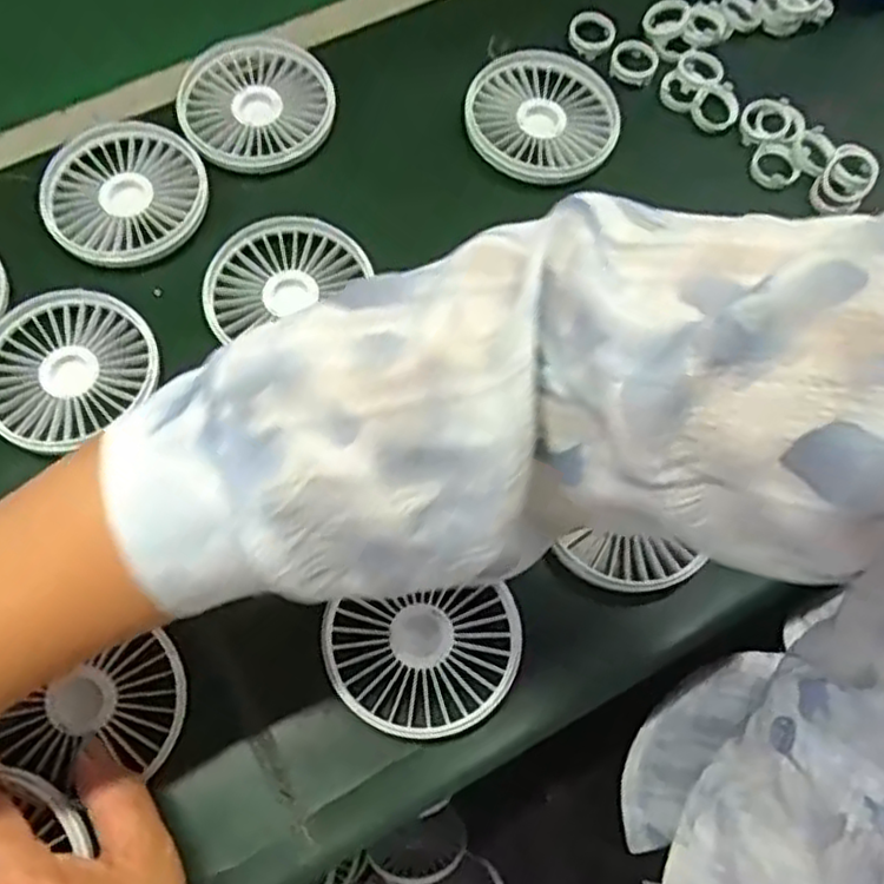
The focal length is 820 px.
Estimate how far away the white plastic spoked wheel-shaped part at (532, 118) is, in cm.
47.4
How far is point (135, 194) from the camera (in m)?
0.44
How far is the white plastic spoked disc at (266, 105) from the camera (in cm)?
47.1
